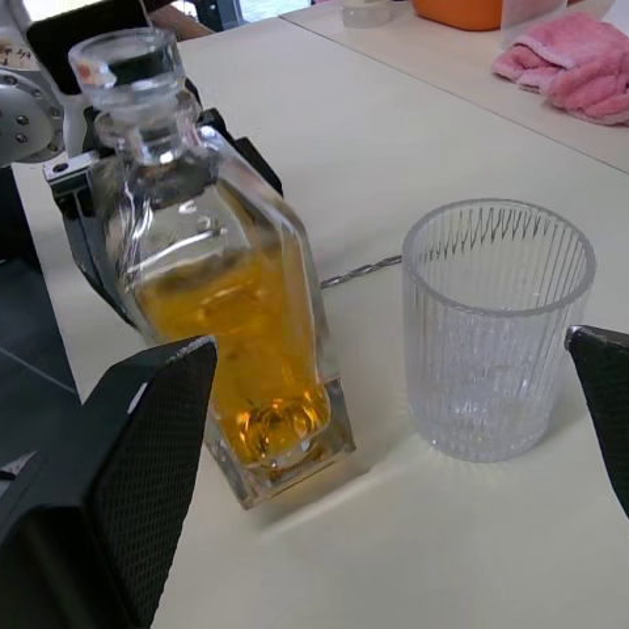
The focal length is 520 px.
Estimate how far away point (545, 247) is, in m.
0.204
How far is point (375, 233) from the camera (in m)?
0.359
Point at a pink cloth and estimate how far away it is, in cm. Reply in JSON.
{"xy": [594, 72], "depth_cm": 43.4}
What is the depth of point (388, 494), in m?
0.227
